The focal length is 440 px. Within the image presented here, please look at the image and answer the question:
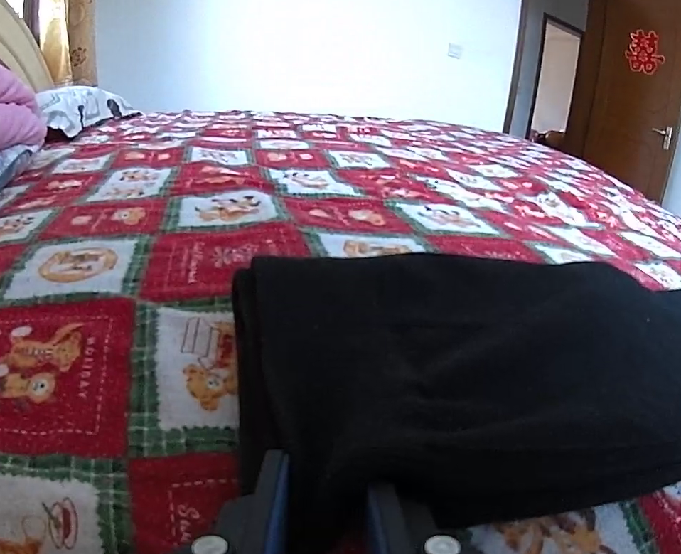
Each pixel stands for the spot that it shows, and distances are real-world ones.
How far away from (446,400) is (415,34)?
264.9 centimetres

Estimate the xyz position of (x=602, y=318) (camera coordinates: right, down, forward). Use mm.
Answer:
(138, 16, 199)

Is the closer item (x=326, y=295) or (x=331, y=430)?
(x=331, y=430)

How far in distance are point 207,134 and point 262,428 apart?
2.498ft

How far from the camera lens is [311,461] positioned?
0.372ft

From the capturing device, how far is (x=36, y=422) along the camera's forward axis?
130 mm

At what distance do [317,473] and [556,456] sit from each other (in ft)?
0.256

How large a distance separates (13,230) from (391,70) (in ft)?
8.010

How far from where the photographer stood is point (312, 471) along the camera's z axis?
111 millimetres

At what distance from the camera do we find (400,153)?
0.730m

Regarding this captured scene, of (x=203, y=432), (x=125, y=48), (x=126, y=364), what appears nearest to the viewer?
(x=203, y=432)

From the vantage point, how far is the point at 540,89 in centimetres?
419.3

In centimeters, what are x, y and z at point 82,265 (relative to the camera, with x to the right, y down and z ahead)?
(-15.5, -1.3, 23.1)

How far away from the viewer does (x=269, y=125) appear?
97.6cm

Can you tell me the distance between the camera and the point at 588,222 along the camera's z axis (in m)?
0.558

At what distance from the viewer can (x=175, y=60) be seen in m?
1.988

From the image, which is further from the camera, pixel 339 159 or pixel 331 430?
pixel 339 159

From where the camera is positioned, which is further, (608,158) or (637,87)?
(608,158)

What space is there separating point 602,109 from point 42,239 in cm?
347.3

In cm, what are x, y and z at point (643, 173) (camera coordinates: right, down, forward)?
(203.1, -79.9, 236.6)

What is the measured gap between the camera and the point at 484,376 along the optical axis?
0.470ft

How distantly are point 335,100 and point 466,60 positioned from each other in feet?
2.905

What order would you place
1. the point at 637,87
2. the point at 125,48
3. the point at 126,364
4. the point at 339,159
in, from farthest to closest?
the point at 637,87 > the point at 125,48 > the point at 339,159 > the point at 126,364
